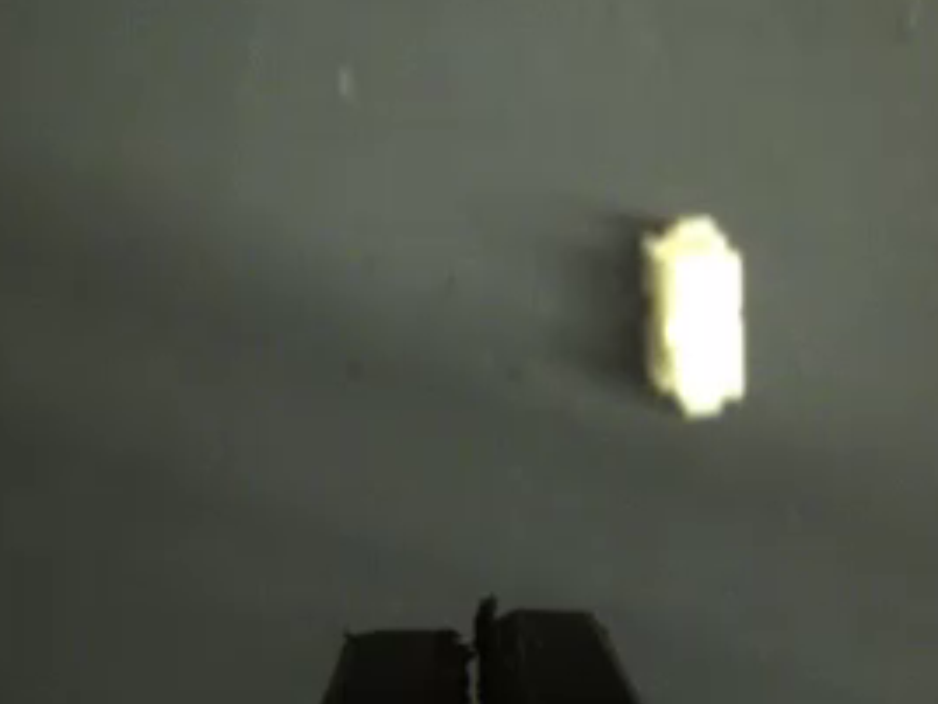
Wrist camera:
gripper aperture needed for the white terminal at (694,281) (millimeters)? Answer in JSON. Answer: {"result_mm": 11}
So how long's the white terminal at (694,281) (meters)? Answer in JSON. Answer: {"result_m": 0.026}
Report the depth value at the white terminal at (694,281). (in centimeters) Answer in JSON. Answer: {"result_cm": 26.6}
